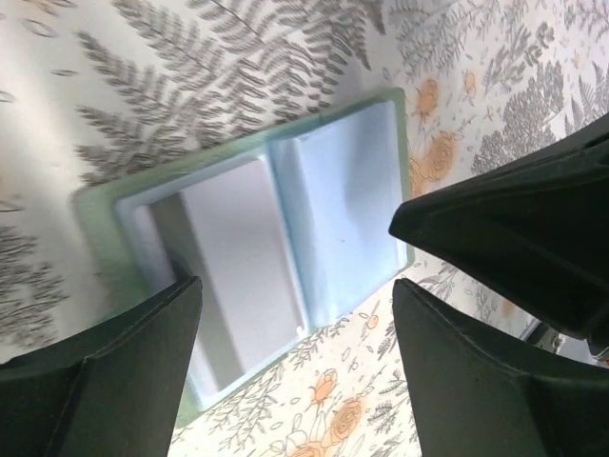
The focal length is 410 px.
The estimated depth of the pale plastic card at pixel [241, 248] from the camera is 0.161 meters.
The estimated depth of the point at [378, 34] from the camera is 0.195 meters.
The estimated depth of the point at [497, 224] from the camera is 0.151 meters.
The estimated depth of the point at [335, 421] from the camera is 0.245 meters.
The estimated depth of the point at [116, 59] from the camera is 0.126 meters.
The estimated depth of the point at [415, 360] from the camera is 0.119 meters.
